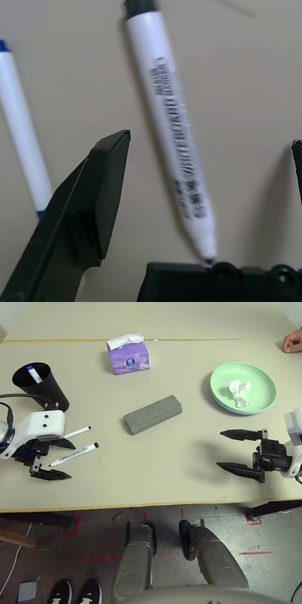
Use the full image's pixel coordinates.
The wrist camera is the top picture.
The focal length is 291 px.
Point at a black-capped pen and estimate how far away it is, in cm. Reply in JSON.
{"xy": [166, 121], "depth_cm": 13.8}
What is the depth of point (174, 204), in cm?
15.4
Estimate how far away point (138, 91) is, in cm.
14.5
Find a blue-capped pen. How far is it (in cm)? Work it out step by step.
Location: (18, 129)
Endpoints: (9, 130), (32, 123)
Size in pixels = sqrt((32 - 9)^2 + (130 - 123)^2) = 24 px
True size ≈ 1.1 cm
Depth = focal length * true size / size in pixels = 291 * 1.1 / 24 = 13.3 cm
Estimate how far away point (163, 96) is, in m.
0.136
